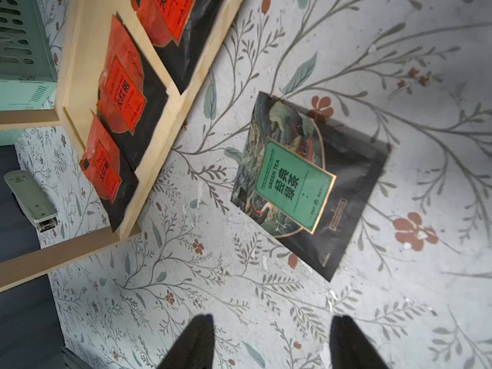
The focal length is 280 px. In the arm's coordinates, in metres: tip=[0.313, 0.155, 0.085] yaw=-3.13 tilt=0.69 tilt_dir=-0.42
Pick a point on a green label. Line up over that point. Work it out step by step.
Green label: pixel (293, 184)
Going straight down, the gripper lands at: (361, 243)
Gap right in the picture ≈ -0.042 m
Gap up in the picture ≈ 0.027 m
Picture right, in the arm's axes = (cos(yaw), sin(yaw)) = (cos(-3.13), sin(-3.13)) = (-1.000, -0.012)
Picture up, in the arm's axes = (-sin(yaw), cos(yaw)) = (0.012, -1.000)
Move = gap right * picture right + gap up * picture up = -0.042 * (-1.000, -0.012) + 0.027 * (0.012, -1.000) = (0.042, -0.026) m
New position = tip + move = (0.313, 0.155) + (0.042, -0.026) = (0.355, 0.129) m
Distance to move = sqrt(0.042^2 + (-0.026)^2) = 0.049 m
Lined up already (within 0.02 m)? 0.049 >= 0.02, so no
